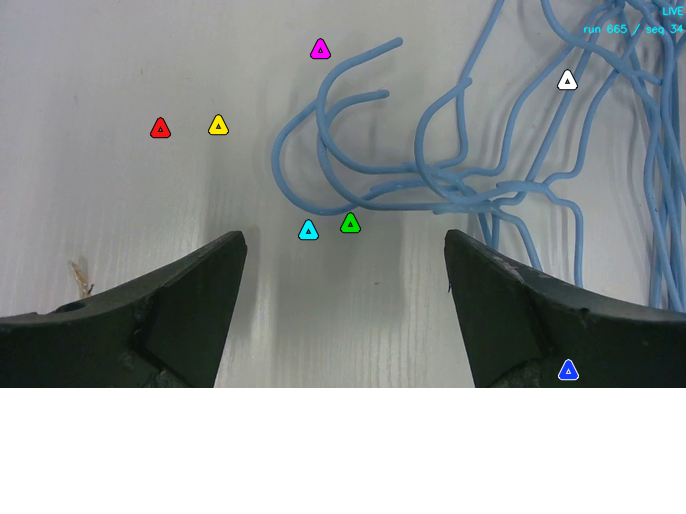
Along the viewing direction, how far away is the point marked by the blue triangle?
2.7 inches.
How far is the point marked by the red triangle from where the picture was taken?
6.6 inches.
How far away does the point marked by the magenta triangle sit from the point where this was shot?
7.3 inches.
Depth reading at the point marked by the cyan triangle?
6.9 inches.
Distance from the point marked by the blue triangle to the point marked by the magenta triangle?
6.8 inches.
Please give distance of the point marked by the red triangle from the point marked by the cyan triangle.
3.4 inches.
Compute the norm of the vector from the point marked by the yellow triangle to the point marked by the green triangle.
3.2 inches.
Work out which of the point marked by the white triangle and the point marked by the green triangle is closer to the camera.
The point marked by the green triangle.
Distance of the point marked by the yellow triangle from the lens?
6.8 inches.
